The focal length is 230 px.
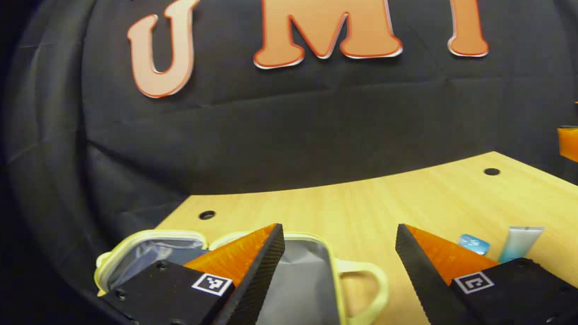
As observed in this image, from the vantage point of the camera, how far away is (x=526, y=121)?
0.48m

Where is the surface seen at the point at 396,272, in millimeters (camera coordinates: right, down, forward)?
(174, 235, 330)

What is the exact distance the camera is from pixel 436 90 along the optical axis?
0.52 meters

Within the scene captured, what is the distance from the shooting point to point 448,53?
1.486 ft

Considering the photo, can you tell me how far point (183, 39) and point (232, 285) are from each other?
68.5 cm

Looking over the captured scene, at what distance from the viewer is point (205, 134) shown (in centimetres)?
66.7

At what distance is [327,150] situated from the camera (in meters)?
0.65

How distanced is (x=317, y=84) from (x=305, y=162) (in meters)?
0.27

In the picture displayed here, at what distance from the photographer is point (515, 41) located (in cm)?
35.5

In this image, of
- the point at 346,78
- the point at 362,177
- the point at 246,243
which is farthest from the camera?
the point at 362,177

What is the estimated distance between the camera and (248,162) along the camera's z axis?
0.70 m

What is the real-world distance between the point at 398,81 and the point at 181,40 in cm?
64.7

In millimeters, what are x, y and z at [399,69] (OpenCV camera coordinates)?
(291, -283, 503)

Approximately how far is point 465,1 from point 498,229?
743 mm

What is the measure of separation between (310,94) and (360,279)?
50.6cm

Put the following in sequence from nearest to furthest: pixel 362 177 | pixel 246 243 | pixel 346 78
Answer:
pixel 246 243, pixel 346 78, pixel 362 177

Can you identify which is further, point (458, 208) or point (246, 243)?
point (458, 208)

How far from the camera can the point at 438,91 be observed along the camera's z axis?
1.697ft

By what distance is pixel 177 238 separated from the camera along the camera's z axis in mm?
447

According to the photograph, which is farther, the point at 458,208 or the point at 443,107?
the point at 443,107

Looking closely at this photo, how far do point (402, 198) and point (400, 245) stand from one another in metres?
0.48

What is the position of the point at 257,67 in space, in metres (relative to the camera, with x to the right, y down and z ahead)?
(-0.094, -0.278, 0.542)
